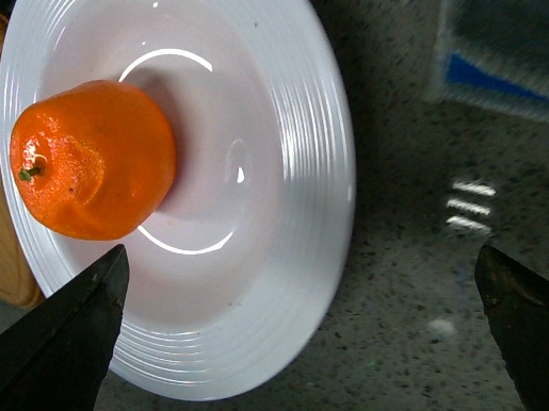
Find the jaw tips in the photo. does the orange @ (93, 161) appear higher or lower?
Higher.
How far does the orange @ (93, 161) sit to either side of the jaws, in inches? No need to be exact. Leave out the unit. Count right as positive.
-3
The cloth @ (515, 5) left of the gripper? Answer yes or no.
No.
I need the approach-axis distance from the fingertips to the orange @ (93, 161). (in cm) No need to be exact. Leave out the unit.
7
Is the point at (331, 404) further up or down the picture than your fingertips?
Down.
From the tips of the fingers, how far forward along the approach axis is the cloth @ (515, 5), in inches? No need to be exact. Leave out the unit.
2
